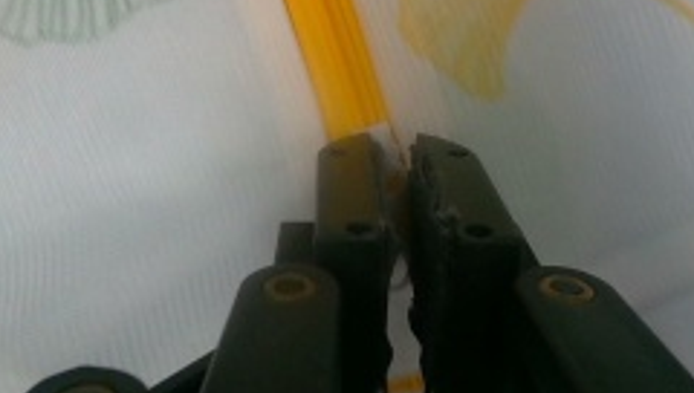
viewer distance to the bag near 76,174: 112 mm
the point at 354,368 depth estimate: 78 mm
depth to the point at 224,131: 112 mm
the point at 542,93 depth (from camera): 114 mm
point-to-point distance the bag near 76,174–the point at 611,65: 99 mm
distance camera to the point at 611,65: 114 mm
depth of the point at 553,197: 117 mm
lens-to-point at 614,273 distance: 119 mm
